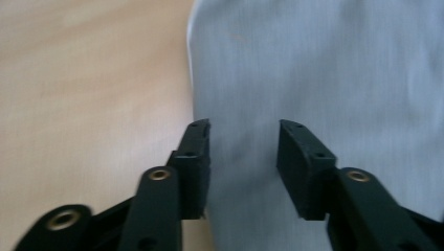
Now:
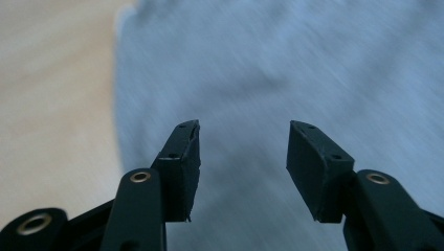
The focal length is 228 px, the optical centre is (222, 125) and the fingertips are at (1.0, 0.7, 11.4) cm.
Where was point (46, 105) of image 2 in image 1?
[85, 64]
